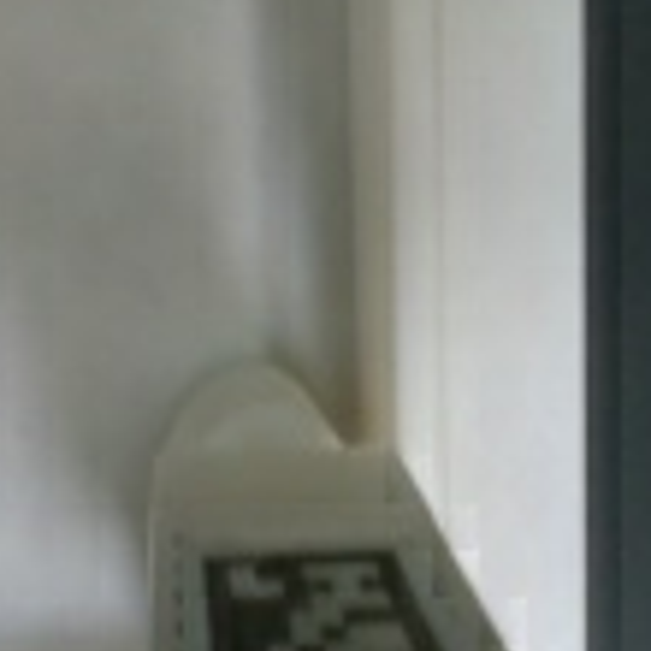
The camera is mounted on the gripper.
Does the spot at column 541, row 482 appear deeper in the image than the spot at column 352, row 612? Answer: yes
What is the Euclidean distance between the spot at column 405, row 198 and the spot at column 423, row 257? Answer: ~0.5 centimeters
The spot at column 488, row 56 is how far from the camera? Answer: ~12.9 centimeters
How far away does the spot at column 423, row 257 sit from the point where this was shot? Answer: ~12.8 centimeters
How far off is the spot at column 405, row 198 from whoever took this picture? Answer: ~12.7 centimeters
